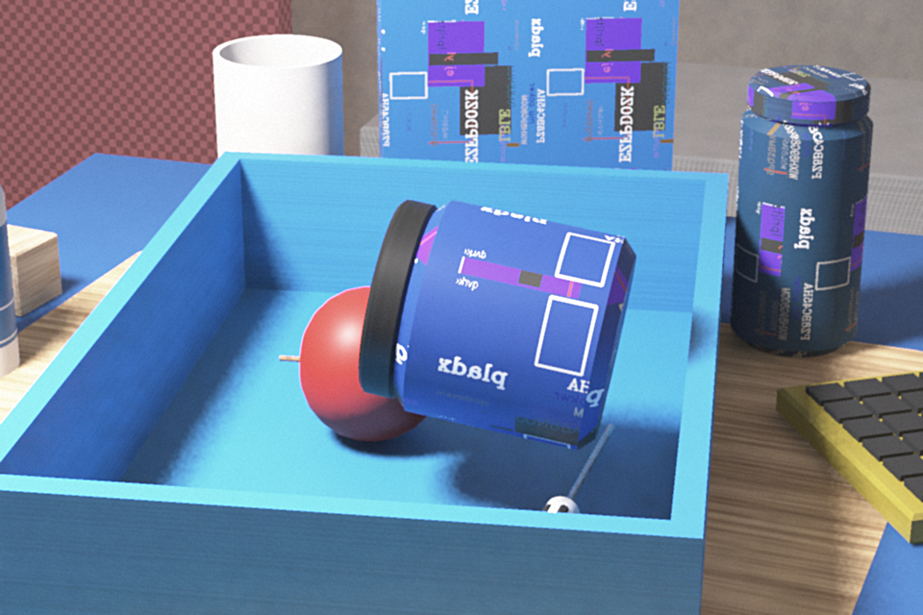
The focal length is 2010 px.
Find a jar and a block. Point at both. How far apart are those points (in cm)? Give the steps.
Jar: pixel (801, 209), depth ≈ 95.0 cm
Block: pixel (34, 268), depth ≈ 103.5 cm
Offset across the image ≈ 38.1 cm
Depth offset = 103.5 - 95.0 = 8.5 cm
Distance = sqrt(offset across the image^2 + depth offset^2) = sqrt(38.1^2 + 8.5^2) = 39.0 cm
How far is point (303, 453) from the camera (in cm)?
88.3
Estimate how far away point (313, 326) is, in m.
0.872
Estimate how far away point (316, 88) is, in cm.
108.3
